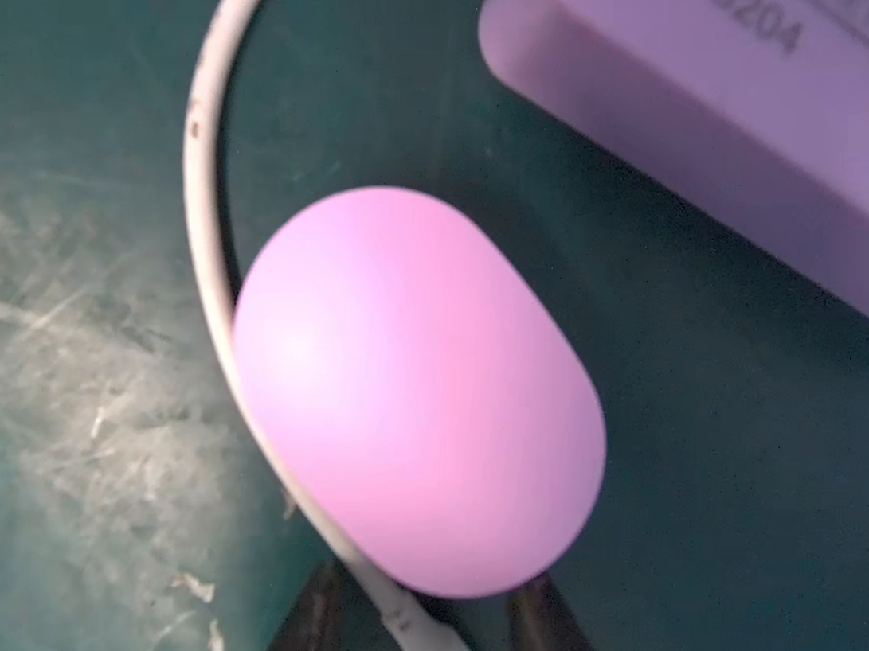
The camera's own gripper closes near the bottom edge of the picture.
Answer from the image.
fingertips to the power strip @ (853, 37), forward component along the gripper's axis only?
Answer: That'd be 2.0 cm.
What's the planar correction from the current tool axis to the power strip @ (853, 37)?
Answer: You'd move 6.1 cm right and 8.4 cm up.
